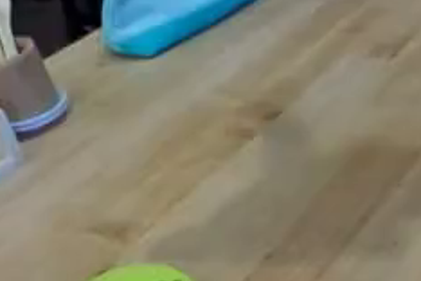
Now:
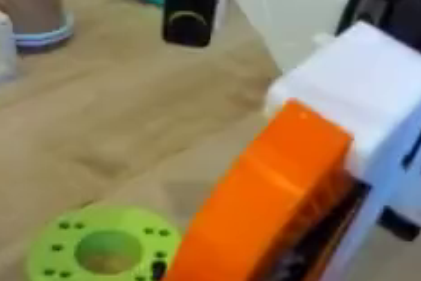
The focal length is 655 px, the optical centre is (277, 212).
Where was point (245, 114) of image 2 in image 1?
[242, 144]
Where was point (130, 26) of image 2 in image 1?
[119, 85]
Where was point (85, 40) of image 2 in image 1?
[81, 110]
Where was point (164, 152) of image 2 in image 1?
[169, 201]
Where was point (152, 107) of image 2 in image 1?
[151, 160]
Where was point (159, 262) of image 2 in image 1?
out of view
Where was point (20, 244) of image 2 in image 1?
out of view
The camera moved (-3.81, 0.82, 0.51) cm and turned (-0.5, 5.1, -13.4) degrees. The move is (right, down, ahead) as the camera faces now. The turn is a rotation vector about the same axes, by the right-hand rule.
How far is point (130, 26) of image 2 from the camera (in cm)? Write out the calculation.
In image 1: (119, 85)
Lens distortion: small
Corrected for the turn = (119, 85) rotated by (0.5, -5.1, 13.4) degrees = (92, 35)
Disparity in x = 92 − 130 = -38 px
Pixels from centre = 92 − 277 = -185 px
Depth = (focal length × move right − pixels from centre × move ahead) / disparity = (655 × (-3.81) − (-185) × 0.51) / (-38) = (-2495.55 − (-94.35)) / (-38) = -2401.2 / (-38) = 63.2 cm
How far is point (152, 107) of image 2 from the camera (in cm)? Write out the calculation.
In image 1: (151, 160)
Lens distortion: small
Corrected for the turn = (151, 160) rotated by (0.5, -5.1, 13.4) degrees = (106, 118)
Disparity in x = 106 − 152 = -46 px
Pixels from centre = 106 − 277 = -171 px
Depth = (focal length × move right − pixels from centre × move ahead) / disparity = (655 × (-3.81) − (-171) × 0.51) / (-46) = (-2495.55 − (-87.21)) / (-46) = -2408.34 / (-46) = 52.4 cm
